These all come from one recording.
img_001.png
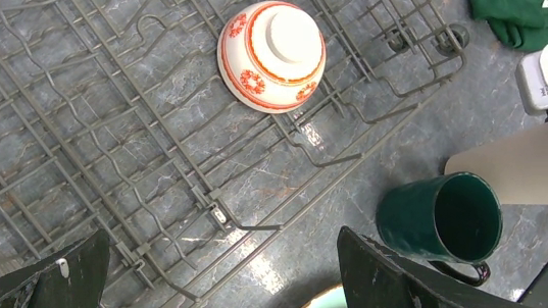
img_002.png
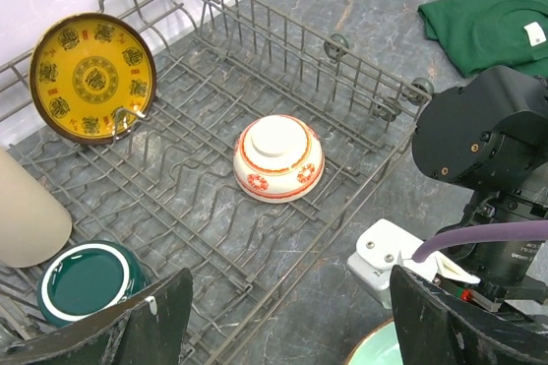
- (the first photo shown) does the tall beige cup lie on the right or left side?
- Right.
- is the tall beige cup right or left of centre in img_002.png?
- Left.
